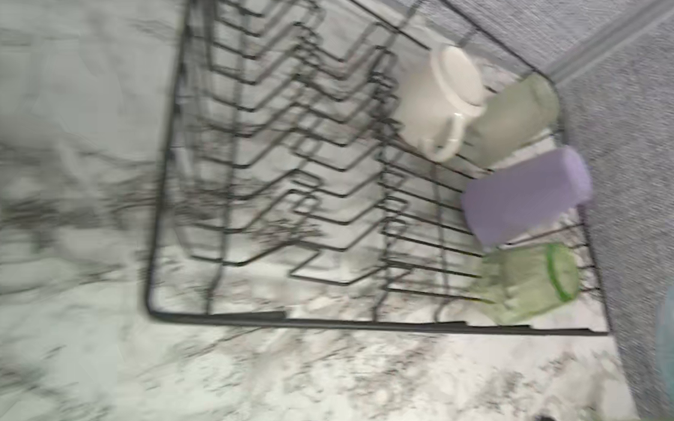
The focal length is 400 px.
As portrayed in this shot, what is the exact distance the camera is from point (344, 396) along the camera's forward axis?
1.123 ft

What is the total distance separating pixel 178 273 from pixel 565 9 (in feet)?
2.415

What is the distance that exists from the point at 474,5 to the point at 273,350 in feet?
1.973

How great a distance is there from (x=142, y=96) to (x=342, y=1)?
285 millimetres

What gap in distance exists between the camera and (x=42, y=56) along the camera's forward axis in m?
0.319

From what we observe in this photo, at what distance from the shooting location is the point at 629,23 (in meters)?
0.670

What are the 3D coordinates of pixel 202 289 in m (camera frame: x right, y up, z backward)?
(-0.092, -0.054, -0.318)

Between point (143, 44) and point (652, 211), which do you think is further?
point (652, 211)

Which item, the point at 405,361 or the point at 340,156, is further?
the point at 340,156

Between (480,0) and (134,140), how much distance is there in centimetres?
56.5

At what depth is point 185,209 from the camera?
332mm

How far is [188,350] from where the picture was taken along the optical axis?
0.985ft

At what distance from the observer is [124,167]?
0.321 metres

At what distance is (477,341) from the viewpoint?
1.457ft

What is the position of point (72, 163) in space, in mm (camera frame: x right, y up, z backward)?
(-166, 29, -306)

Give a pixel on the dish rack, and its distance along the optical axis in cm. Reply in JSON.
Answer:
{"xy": [327, 324], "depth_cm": 22.6}

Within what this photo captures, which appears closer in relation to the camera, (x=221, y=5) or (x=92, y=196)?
(x=92, y=196)

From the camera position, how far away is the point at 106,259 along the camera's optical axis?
296 mm
